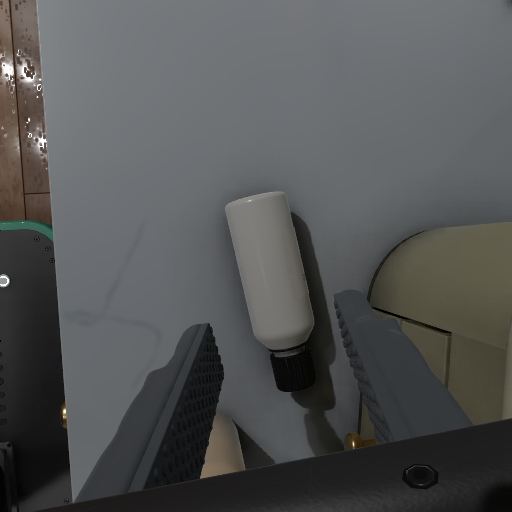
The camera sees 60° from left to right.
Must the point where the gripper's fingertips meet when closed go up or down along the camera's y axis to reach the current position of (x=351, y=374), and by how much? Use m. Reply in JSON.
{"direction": "down", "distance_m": 0.043}

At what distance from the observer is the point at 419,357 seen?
0.370 feet

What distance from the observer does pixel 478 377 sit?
0.167m

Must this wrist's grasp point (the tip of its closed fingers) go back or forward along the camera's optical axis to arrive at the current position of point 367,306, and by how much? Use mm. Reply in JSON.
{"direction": "back", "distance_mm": 26}

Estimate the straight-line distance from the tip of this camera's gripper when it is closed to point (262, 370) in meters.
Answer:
0.102

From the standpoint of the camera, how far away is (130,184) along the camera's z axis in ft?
0.870

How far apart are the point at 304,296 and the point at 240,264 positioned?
0.040 m

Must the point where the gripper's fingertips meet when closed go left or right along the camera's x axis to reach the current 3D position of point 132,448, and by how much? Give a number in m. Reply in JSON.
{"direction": "left", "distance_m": 0.038}

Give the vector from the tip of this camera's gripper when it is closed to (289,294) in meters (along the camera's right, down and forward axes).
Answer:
(0.009, -0.011, 0.059)

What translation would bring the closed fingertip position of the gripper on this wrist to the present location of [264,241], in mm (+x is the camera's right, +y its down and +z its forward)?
(-4, -40, 57)

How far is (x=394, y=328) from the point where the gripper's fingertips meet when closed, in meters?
0.061

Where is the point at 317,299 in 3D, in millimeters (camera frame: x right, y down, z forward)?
(39, 27, 280)

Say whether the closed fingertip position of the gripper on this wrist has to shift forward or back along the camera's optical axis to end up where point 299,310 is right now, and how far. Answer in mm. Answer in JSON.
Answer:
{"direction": "forward", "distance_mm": 61}

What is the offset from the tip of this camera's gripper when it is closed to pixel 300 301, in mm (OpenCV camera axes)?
(16, -7, 63)

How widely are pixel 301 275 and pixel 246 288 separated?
0.103 ft

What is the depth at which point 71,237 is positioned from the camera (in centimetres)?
26.1

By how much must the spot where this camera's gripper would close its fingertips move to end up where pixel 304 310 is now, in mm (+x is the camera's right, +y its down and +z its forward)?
(18, -2, 64)

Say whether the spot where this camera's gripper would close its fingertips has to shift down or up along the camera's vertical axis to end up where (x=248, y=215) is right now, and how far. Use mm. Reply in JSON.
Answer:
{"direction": "up", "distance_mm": 54}

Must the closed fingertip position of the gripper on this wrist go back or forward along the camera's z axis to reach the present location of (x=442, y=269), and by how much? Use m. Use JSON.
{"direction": "forward", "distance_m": 0.026}

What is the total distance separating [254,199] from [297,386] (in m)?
0.106
